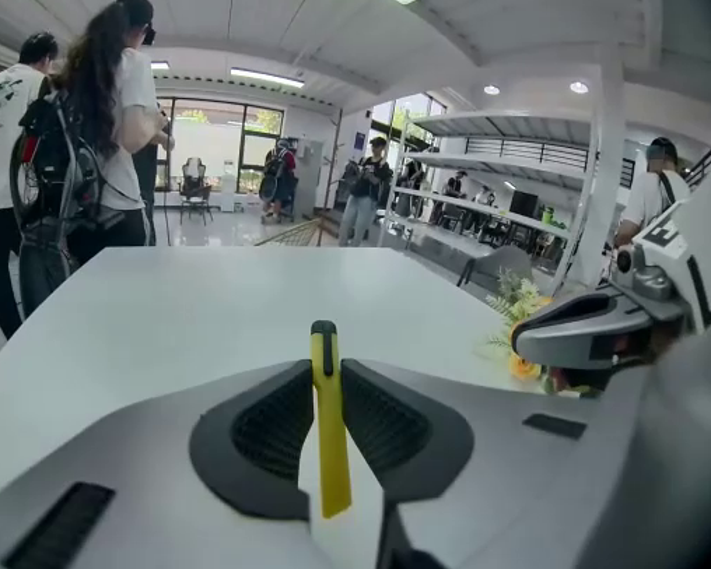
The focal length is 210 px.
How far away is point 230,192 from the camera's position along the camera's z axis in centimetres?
327.2

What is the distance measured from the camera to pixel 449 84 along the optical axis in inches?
70.34

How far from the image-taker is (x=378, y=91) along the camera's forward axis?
2.44 meters

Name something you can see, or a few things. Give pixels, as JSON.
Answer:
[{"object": "knife", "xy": [326, 410]}]

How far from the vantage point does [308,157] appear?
12.087 ft

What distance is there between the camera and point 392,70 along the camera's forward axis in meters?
1.96

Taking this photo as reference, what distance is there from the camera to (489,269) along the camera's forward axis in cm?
127.1
